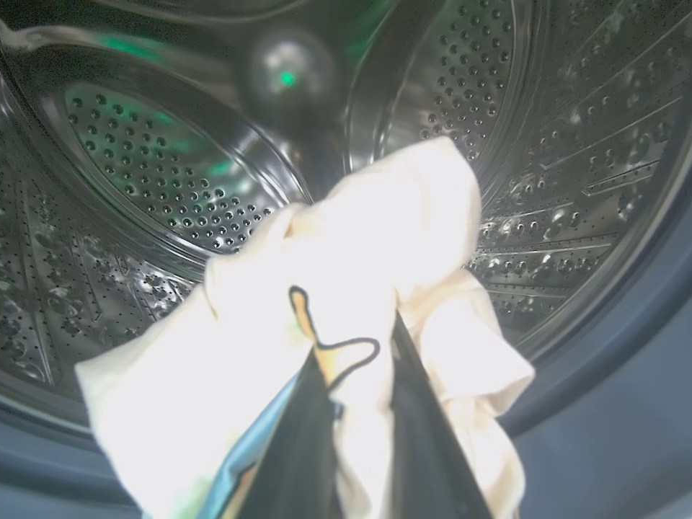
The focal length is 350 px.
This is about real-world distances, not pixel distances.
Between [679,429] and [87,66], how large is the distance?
0.48 metres

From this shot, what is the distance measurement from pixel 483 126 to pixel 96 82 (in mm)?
397

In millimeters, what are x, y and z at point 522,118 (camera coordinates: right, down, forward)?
(194, -156, 375)

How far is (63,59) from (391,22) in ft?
0.98

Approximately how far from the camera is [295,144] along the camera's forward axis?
0.39 meters

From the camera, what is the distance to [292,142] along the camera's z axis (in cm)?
38.3

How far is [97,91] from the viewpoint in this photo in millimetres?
343

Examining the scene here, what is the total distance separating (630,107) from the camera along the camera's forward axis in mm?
262

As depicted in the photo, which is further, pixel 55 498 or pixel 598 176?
pixel 598 176

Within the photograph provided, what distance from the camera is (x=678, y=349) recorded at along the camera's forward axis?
11.9cm

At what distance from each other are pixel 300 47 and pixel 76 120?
233mm

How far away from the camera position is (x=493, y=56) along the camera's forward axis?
354 mm

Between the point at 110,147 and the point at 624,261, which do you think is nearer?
the point at 624,261

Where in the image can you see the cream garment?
[344, 237]

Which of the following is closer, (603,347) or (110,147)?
(603,347)

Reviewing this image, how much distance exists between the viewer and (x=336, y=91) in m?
0.36

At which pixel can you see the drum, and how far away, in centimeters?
(127, 143), 38.0 centimeters

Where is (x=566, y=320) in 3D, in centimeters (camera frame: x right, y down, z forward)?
(11.2, 3.1, 17.4)

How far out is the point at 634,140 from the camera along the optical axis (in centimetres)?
26.3
